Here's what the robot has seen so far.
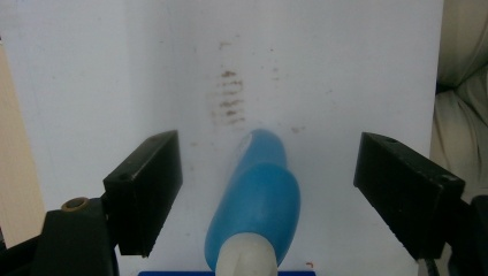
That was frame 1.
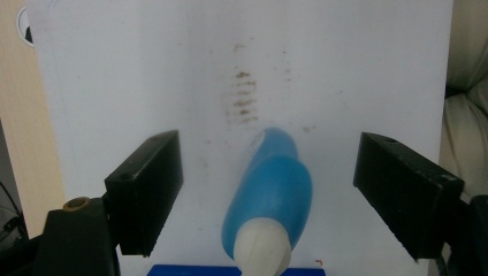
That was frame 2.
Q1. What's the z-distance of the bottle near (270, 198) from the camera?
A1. about 0.158m

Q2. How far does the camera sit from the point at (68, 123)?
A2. about 0.334m

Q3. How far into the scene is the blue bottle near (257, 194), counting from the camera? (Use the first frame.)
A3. about 0.152m

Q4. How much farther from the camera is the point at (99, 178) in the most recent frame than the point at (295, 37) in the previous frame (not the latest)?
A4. 0.067m

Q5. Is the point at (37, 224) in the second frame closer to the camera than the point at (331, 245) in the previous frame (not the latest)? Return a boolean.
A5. false

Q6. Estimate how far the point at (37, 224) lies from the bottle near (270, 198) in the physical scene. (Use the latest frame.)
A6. about 0.425m

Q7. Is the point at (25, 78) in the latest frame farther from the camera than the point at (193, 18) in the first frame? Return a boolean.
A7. true

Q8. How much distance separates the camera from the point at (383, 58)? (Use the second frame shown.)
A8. about 0.288m

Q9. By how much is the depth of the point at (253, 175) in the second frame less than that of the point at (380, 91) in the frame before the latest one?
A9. 0.111m

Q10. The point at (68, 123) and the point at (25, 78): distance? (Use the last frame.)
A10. about 0.095m

